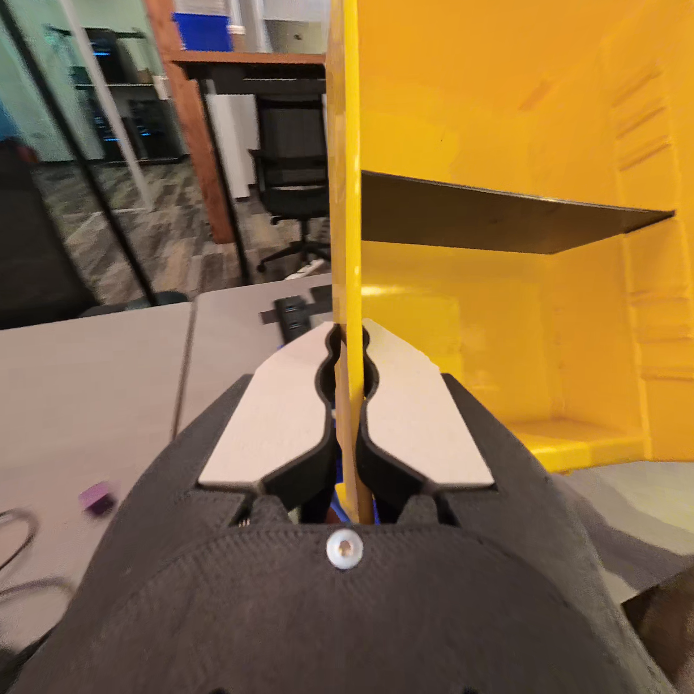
Given 9 centimeters, is the surface at 453,208 nearer the camera than that? No.
How much is the distance from the surface at 453,208 to the surface at 171,3? Roughly is fine. About 281 centimeters.
Identify the one closer to the camera: the surface at 171,3 or the surface at 612,568. The surface at 612,568.
Camera distance of the surface at 109,509? Roughly is fine. About 36 centimeters.
